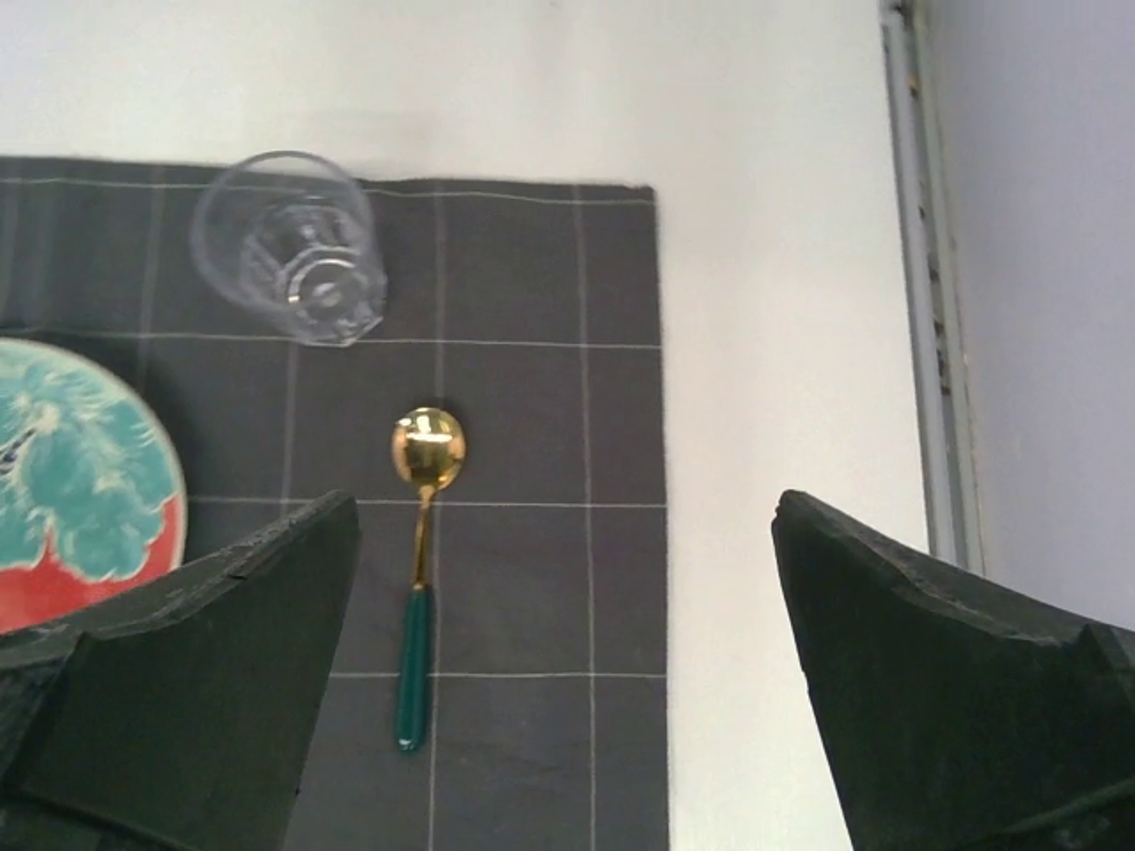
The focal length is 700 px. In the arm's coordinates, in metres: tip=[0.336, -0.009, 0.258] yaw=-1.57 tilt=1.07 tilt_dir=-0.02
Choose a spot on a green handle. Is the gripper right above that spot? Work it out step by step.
Green handle: at (419, 612)
Going straight down, the gripper lands at: (544, 533)
Gap right in the picture ≈ -0.069 m
Gap up in the picture ≈ -0.044 m
Picture right, in the arm's axes = (cos(yaw), sin(yaw)) = (cos(-1.57), sin(-1.57)) = (0.001, -1.000)
Picture up, in the arm's axes = (-sin(yaw), cos(yaw)) = (1.000, 0.001)
Move = gap right × picture right + gap up × picture up = -0.069 × (0.001, -1.000) + (-0.044) × (1.000, 0.001) = (-0.044, 0.069) m
Target = tip + move = (0.336, -0.009) + (-0.044, 0.069) = (0.292, 0.060) m
Distance to move = √((-0.044)² + 0.069²) = 0.082 m
Lined up (within 0.02 m)? 0.082 ≥ 0.02, so no
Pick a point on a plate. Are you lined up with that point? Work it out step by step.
Plate: at (93, 483)
Going straight down, the gripper lands at: (544, 533)
Gap right in the picture ≈ -0.249 m
Gap up in the picture ≈ 0.025 m
Picture right, in the arm's axes = (cos(yaw), sin(yaw)) = (cos(-1.57), sin(-1.57)) = (0.001, -1.000)
Picture up, in the arm's axes = (-sin(yaw), cos(yaw)) = (1.000, 0.001)
Move = gap right × picture right + gap up × picture up = -0.249 × (0.001, -1.000) + 0.025 × (1.000, 0.001) = (0.025, 0.249) m
Target = tip + move = (0.336, -0.009) + (0.025, 0.249) = (0.361, 0.240) m
Distance to move = √(0.025² + 0.249²) = 0.250 m
Lined up (within 0.02 m)? 0.250 ≥ 0.02, so no
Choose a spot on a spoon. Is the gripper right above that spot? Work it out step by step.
Spoon: at (428, 444)
Going straight down, the gripper lands at: (544, 533)
Gap right in the picture ≈ -0.065 m
Gap up in the picture ≈ 0.048 m
Picture right, in the arm's axes = (cos(yaw), sin(yaw)) = (cos(-1.57), sin(-1.57)) = (0.001, -1.000)
Picture up, in the arm's axes = (-sin(yaw), cos(yaw)) = (1.000, 0.001)
Move = gap right × picture right + gap up × picture up = -0.065 × (0.001, -1.000) + 0.048 × (1.000, 0.001) = (0.048, 0.065) m
Target = tip + move = (0.336, -0.009) + (0.048, 0.065) = (0.384, 0.056) m
Distance to move = √(0.048² + 0.065²) = 0.081 m
Lined up (within 0.02 m)? 0.081 ≥ 0.02, so no
